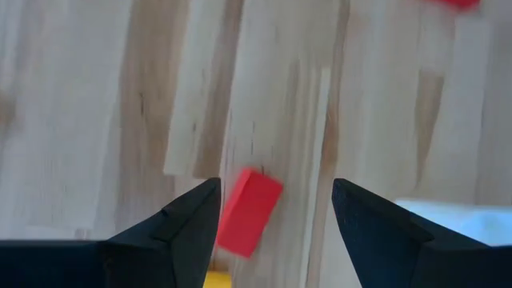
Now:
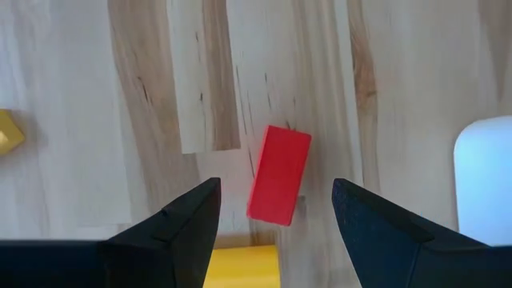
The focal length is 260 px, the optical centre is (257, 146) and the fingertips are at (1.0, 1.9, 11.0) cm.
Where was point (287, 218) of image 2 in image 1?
[249, 250]
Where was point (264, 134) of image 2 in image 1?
[243, 174]
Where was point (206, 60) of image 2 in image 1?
[207, 97]
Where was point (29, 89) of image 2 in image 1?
[18, 74]
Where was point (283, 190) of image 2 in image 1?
[251, 225]
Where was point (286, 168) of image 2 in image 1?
[258, 210]
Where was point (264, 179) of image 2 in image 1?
[237, 213]
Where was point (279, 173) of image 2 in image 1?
[251, 212]
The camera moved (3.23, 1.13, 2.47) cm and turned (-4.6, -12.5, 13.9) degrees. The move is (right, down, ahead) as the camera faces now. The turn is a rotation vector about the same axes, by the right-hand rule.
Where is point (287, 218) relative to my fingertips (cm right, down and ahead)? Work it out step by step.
Match in image 1: (249, 250)
Lens distortion: small
Corrected for the turn = (249, 250) rotated by (4.6, 12.5, -13.9) degrees = (328, 221)
Parallax in x = 328 − 287 = 41 px
Pixels from centre = 328 − 257 = 71 px
Depth = (focal length × move right − pixels from centre × move ahead) / parallax = (260 × 3.23 − 71 × 2.47) / 41 = (839.8 − 175.37) / 41 = 664.43 / 41 = 16.2 cm
Right of the camera = (x − centre x) × depth / focal length = (287 − 257) × 16.2 / 260 = 1.9 cm
Down from the camera = (y − centre y) × depth / focal length = (218 − 146) × 16.2 / 260 = 4.5 cm
Offset = (right, down, depth) − fingertips = (1.9, 4.5, 16.2) − (1.0, 1.9, 11.0) = (0.9, 2.6, 5.2) cm
Would closing now pinch that exact spot? no
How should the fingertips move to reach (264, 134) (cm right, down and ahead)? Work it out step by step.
Match in image 1: (243, 174)
Lens distortion: small
Corrected for the turn = (243, 174) rotated by (4.6, 12.5, -13.9) degrees = (304, 149)
Parallax in x = 304 − 264 = 40 px
Pixels from centre = 304 − 257 = 47 px
Depth = (focal length × move right − pixels from centre × move ahead) / parallax = (260 × 3.23 − 47 × 2.47) / 40 = (839.8 − 116.09) / 40 = 723.71 / 40 = 18.1 cm
Right of the camera = (x − centre x) × depth / focal length = (264 − 257) × 18.1 / 260 = 0.5 cm
Down from the camera = (y − centre y) × depth / focal length = (134 − 146) × 18.1 / 260 = -0.8 cm
Offset = (right, down, depth) − fingertips = (0.5, -0.8, 18.1) − (1.0, 1.9, 11.0) = (-0.5, -2.7, 7.1) cm
Would closing now pinch that exact spot? no
